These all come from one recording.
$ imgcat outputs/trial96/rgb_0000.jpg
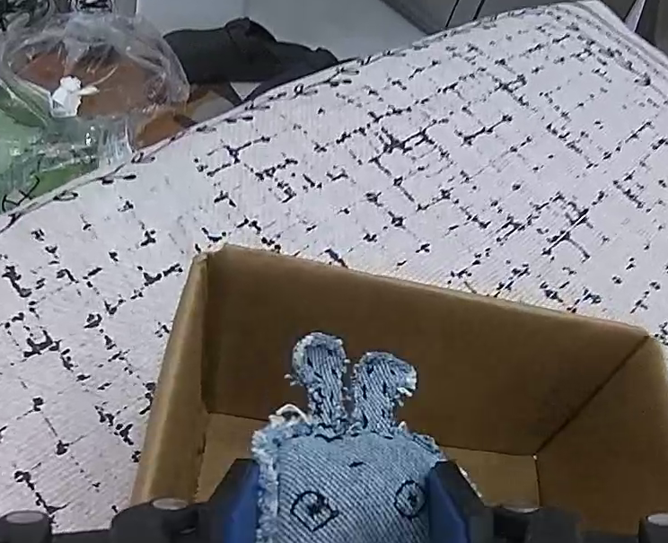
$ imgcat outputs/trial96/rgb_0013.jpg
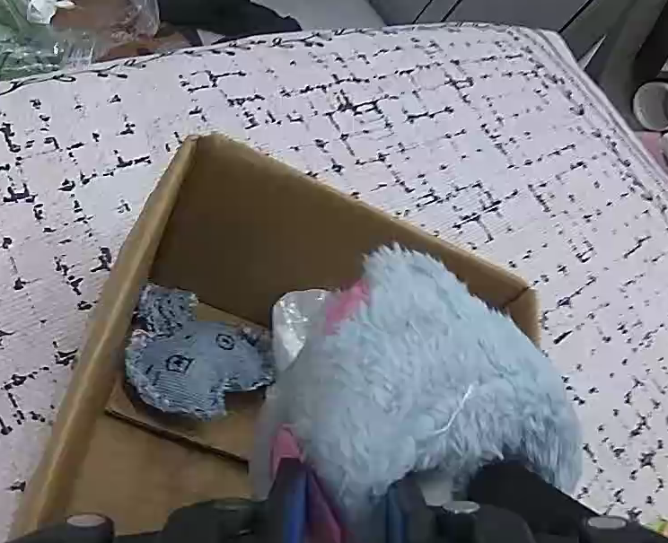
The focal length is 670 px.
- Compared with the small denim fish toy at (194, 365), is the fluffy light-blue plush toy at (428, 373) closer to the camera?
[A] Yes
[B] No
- [A]
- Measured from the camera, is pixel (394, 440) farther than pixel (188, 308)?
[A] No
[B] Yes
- [A]
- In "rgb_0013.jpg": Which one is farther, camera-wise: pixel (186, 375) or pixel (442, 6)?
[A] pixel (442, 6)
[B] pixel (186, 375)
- [A]
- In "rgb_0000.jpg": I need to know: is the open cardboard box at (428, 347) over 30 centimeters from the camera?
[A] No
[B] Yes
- [A]
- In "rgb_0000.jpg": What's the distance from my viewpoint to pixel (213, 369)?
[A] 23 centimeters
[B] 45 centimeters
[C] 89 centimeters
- [A]
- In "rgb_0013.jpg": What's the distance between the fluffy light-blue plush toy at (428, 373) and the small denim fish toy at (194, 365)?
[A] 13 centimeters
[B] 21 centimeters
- [A]
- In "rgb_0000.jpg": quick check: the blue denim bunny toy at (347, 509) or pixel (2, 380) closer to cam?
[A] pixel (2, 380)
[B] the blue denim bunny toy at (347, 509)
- [B]
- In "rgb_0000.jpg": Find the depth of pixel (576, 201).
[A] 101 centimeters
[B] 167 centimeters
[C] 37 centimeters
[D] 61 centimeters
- [C]
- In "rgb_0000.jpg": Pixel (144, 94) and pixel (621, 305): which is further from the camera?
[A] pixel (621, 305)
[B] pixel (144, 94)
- [B]
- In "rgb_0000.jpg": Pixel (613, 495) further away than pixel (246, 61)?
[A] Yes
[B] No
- [B]
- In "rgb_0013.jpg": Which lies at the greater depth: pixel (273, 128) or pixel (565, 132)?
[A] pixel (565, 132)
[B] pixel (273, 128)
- [A]
